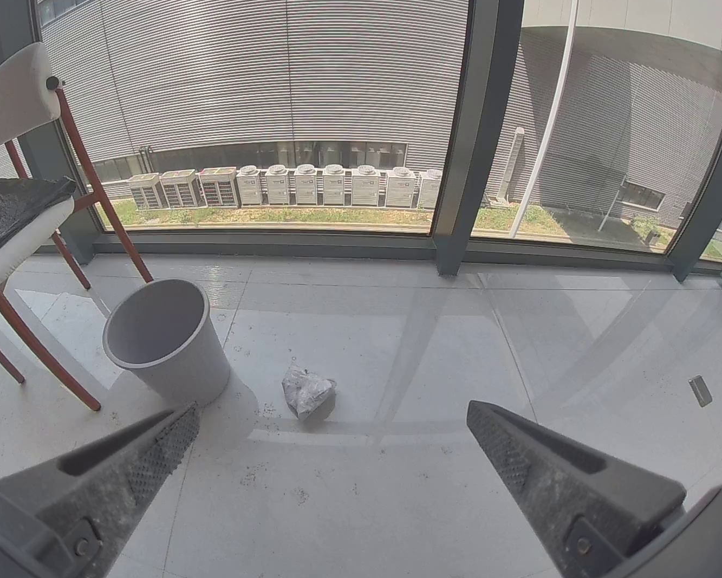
[request] How much is the distance from pixel 212,461 to pixel 235,231?
Options: 78 cm | 48 cm | 29 cm | 126 cm
[reply] 78 cm
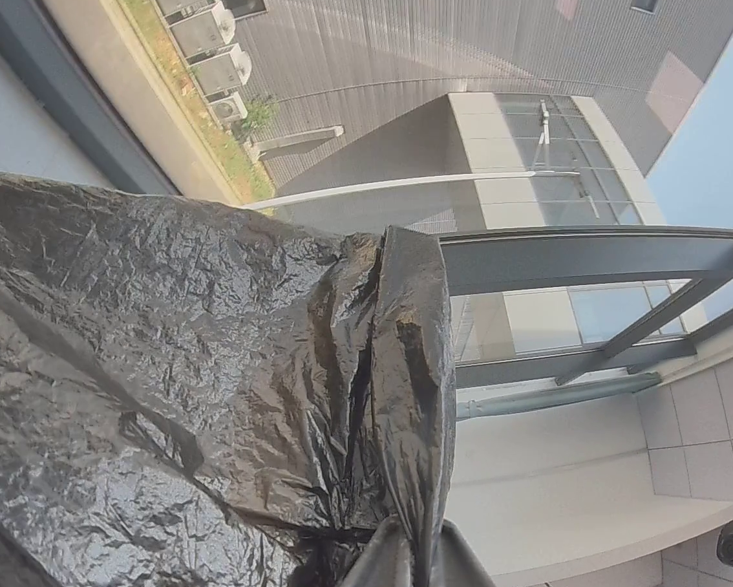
[request] How much is the distance from pixel 490,398 to pixel 571,395?
Options: 235 cm | 401 cm | 80 cm | 137 cm
[reply] 80 cm
